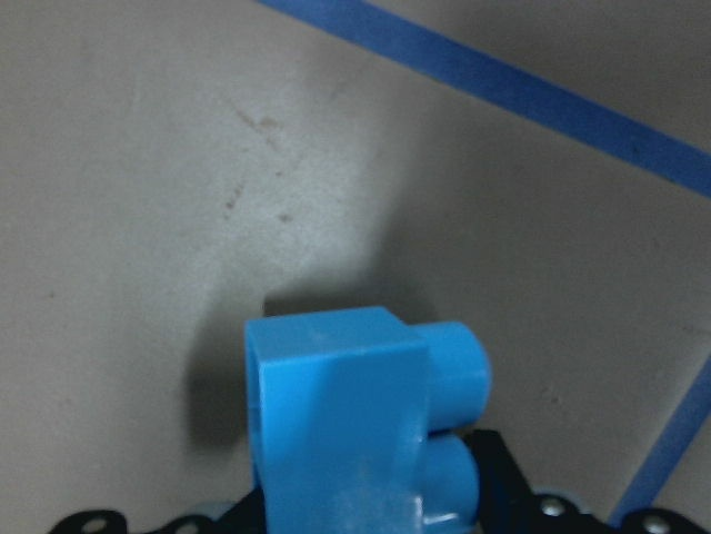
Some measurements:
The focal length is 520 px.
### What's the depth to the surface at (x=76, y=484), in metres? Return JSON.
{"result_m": 0.16}

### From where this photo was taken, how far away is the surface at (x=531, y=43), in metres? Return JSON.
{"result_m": 0.13}

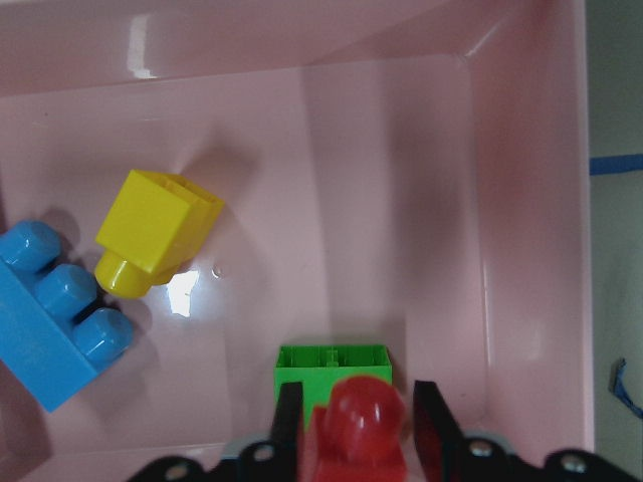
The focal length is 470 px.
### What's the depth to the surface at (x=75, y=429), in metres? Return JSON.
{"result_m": 0.29}

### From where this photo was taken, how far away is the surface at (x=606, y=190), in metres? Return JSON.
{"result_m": 0.27}

